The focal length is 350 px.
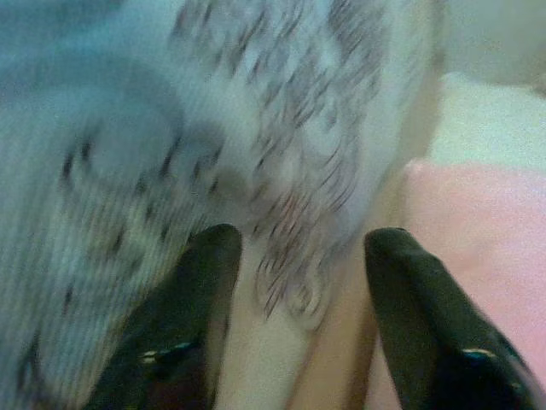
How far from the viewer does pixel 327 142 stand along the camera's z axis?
188mm

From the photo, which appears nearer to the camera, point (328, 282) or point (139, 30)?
point (139, 30)

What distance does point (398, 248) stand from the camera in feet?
0.271

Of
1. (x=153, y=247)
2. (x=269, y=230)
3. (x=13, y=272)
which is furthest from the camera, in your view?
(x=269, y=230)

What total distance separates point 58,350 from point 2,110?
4.7 cm

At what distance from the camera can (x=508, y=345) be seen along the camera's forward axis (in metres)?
0.061

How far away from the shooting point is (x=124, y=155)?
76 millimetres

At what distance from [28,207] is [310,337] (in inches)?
7.61

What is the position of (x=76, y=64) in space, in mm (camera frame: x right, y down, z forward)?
(-39, -27, 67)

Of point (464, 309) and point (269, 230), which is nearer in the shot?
point (464, 309)

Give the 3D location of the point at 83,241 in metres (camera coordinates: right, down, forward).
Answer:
(-0.040, 0.008, 0.072)

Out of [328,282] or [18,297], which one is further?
[328,282]

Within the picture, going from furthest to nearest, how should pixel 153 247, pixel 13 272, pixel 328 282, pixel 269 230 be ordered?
pixel 328 282
pixel 269 230
pixel 153 247
pixel 13 272

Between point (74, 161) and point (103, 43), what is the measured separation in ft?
0.081

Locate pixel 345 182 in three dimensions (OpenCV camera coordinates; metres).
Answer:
(0.047, -0.015, 0.236)

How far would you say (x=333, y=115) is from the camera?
19.1 cm

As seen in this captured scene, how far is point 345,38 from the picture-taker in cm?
19.3

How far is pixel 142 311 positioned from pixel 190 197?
0.111 ft

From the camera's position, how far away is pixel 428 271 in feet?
0.236

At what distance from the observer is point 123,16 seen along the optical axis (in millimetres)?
72

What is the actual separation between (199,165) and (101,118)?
2.9 cm

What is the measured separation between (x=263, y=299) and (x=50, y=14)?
117mm

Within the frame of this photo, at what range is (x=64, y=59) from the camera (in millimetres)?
65
